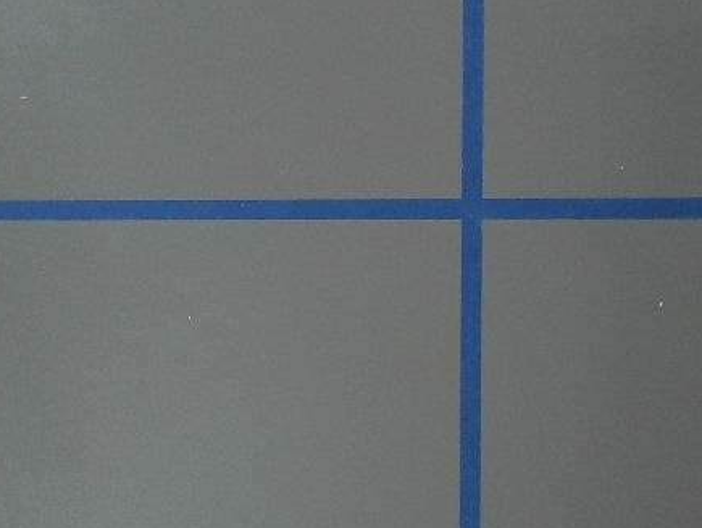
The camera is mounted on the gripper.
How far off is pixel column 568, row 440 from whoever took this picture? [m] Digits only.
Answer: 0.362
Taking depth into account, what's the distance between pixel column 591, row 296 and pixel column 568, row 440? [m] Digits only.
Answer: 0.070
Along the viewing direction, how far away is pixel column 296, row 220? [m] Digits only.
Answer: 0.372
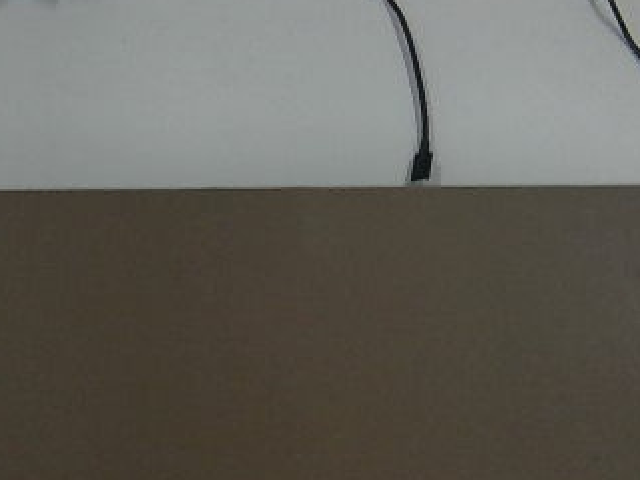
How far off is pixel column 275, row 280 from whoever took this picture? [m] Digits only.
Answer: 0.419
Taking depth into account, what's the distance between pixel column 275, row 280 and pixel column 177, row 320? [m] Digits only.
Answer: 0.049
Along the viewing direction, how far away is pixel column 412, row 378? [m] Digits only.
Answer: 0.396
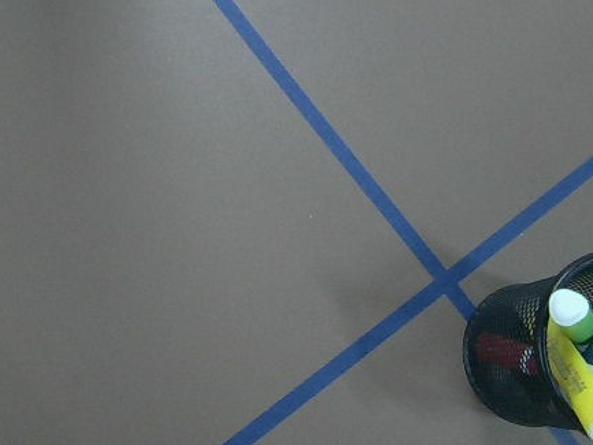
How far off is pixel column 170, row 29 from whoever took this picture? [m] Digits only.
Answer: 0.395
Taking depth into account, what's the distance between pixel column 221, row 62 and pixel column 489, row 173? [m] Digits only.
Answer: 0.180
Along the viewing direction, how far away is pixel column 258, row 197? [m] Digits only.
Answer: 0.377
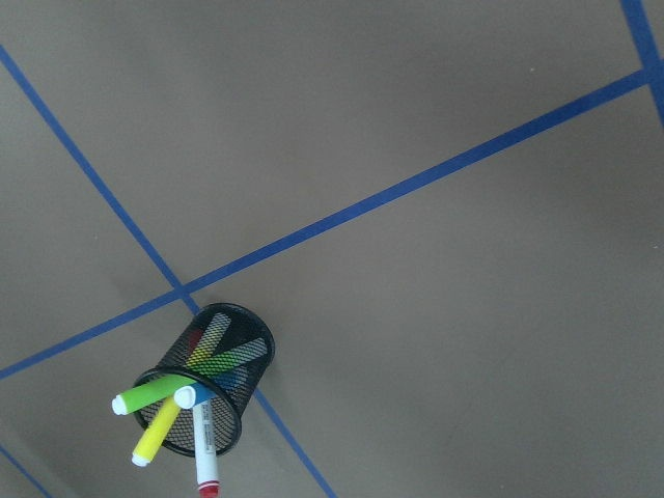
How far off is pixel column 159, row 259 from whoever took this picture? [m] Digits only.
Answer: 0.418
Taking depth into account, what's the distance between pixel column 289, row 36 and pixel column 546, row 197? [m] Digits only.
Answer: 0.203
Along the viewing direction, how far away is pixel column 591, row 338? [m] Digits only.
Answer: 0.367
